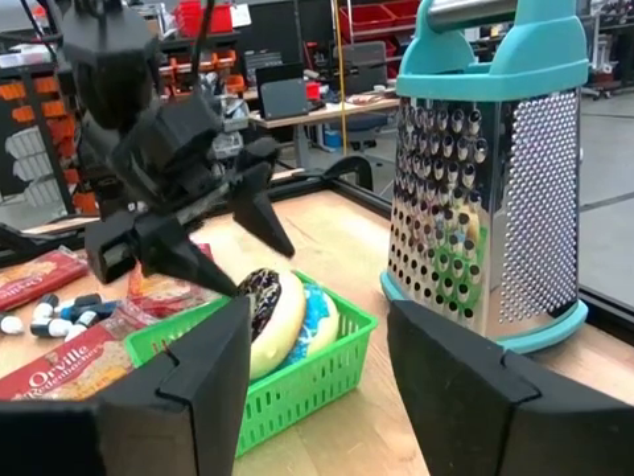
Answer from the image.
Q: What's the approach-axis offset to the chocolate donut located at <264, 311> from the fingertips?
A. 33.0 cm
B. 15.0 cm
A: B
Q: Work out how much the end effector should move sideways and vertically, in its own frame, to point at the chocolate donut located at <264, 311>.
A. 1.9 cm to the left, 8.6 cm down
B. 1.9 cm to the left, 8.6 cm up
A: A
